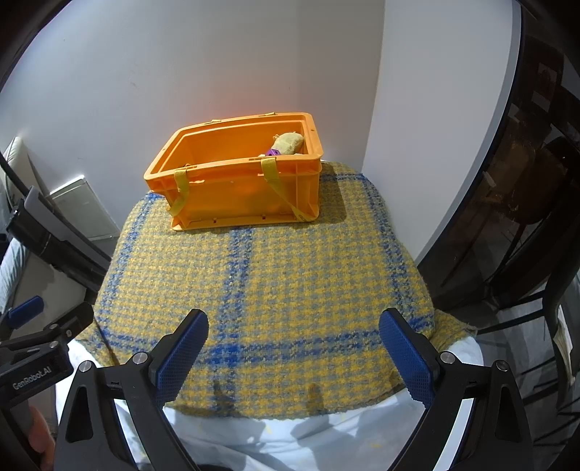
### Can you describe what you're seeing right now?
I see an orange crate with a pale soft object inside, sitting on a yellow and blue checked cloth against a plain wall, with my gripper's two blue-padded fingers in the foreground.

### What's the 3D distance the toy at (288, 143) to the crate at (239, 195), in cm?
14.3 cm

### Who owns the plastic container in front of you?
I can't tell from the picture who owns it.

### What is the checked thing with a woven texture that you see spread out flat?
A woven cloth

